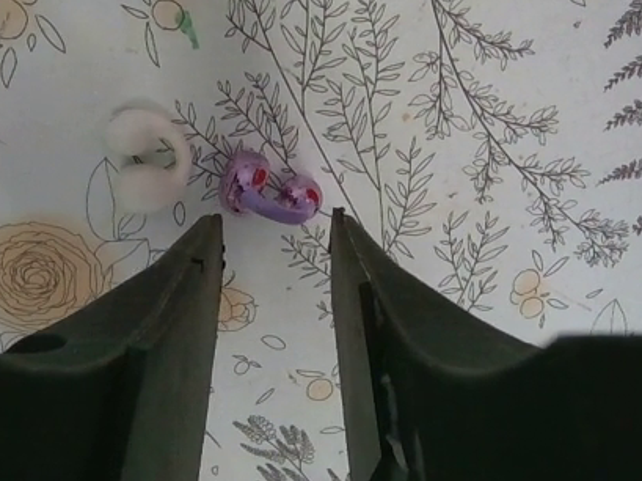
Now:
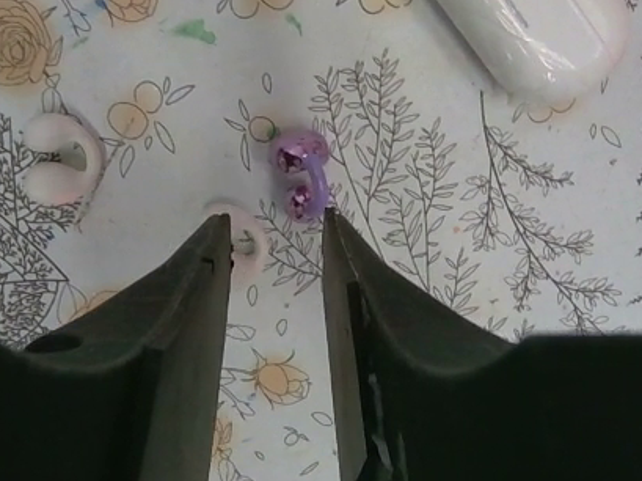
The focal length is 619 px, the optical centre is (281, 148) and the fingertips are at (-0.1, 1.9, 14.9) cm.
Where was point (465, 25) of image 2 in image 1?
out of view
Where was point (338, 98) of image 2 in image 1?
out of view
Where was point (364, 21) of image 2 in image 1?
out of view
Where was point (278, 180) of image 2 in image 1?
[194, 76]
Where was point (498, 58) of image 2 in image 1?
out of view
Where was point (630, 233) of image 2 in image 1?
[597, 105]
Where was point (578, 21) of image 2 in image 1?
out of view
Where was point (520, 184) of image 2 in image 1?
[474, 58]
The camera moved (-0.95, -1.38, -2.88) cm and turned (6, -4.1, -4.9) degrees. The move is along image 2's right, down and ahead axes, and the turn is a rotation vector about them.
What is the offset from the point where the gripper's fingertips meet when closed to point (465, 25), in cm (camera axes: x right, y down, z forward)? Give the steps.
Same point in image 1: out of view, so can't triangulate
Depth by eye ≈ 17.1 cm
Right of the camera = (x - centre x) × depth / focal length = (465 - 281) × 17.1 / 619 = 5.1 cm
Down from the camera = (y - centre y) × depth / focal length = (25 - 148) × 17.1 / 619 = -3.4 cm
Offset = (right, down, depth) - fingertips = (5.1, -3.4, 17.1) - (-0.1, 1.9, 14.9) = (5.2, -5.3, 2.2) cm
Would the fingertips close on that exact spot? no
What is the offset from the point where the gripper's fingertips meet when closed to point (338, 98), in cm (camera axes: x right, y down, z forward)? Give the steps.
Same point in image 1: out of view, so can't triangulate
Depth by eye ≈ 19.1 cm
Right of the camera = (x - centre x) × depth / focal length = (338 - 281) × 19.1 / 619 = 1.8 cm
Down from the camera = (y - centre y) × depth / focal length = (98 - 148) × 19.1 / 619 = -1.5 cm
Offset = (right, down, depth) - fingertips = (1.8, -1.5, 19.1) - (-0.1, 1.9, 14.9) = (1.9, -3.4, 4.2) cm
Would the fingertips close on that exact spot? no
